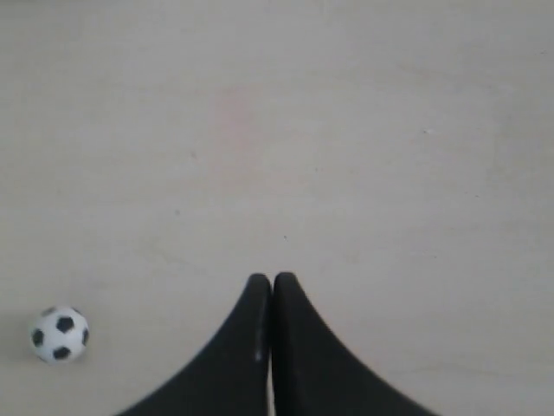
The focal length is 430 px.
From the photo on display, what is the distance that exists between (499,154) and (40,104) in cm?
41.0

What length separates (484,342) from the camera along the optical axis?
26.8 cm

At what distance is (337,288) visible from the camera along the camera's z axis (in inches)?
11.73

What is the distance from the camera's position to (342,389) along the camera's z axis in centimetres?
6.5

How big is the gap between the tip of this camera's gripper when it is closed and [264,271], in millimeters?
194

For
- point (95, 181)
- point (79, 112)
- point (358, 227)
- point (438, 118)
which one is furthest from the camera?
point (79, 112)

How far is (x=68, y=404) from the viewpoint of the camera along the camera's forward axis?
0.976 feet

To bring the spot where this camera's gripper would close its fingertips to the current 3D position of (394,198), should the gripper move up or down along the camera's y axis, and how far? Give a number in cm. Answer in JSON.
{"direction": "up", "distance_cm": 2.7}

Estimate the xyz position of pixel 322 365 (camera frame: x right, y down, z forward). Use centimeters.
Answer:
(0.8, 3.0, 7.3)

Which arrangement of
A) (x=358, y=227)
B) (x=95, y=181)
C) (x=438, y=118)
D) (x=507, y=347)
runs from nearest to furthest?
(x=507, y=347)
(x=358, y=227)
(x=438, y=118)
(x=95, y=181)

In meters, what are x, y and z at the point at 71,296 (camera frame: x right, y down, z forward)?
(-0.156, 0.081, 0.329)

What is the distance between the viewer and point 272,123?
0.364m

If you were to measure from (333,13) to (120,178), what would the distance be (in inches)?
9.71

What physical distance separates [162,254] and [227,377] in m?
0.275

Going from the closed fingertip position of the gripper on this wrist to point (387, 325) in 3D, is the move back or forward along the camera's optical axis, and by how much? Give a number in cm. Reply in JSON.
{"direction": "forward", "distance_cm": 16.2}

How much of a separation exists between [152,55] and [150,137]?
95 millimetres

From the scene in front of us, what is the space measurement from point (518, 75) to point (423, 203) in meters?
0.136

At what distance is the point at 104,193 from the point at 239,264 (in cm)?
13.7

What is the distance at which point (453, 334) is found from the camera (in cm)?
27.3

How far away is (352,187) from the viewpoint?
0.327 m

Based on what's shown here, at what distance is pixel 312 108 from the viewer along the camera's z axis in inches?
14.32

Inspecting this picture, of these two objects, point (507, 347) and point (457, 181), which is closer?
point (507, 347)

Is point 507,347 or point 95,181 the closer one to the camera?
point 507,347

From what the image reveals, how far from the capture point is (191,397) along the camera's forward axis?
0.062 meters

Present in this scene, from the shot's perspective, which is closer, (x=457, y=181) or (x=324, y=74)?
(x=457, y=181)

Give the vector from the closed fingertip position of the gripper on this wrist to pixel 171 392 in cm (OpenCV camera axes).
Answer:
(-1.5, -0.2, -5.6)

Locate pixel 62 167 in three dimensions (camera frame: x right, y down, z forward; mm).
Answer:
(-189, -21, 381)
